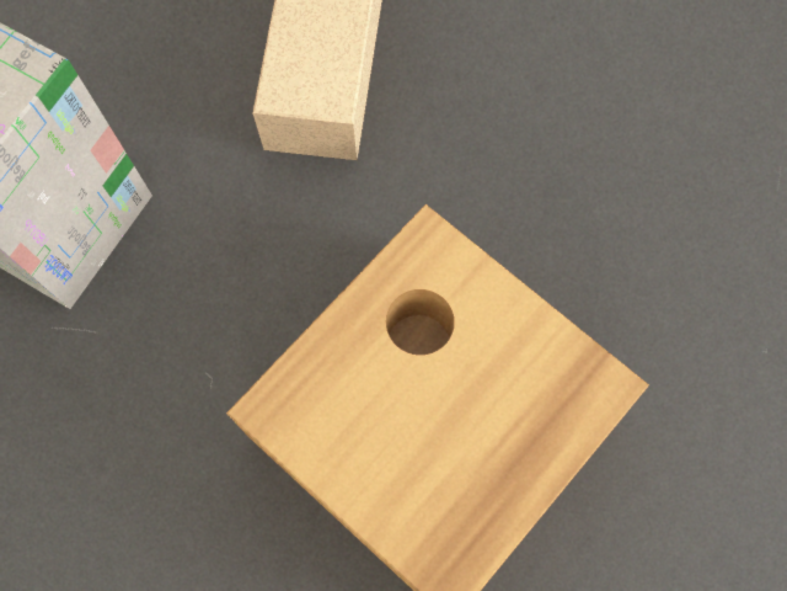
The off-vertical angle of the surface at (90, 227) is 0 deg.
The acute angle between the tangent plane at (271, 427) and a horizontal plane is 0 deg.
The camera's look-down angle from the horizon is 72 deg.
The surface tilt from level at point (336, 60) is 0 deg.
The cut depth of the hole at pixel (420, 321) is 2.9 cm.
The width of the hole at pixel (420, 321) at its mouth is 2.2 cm.
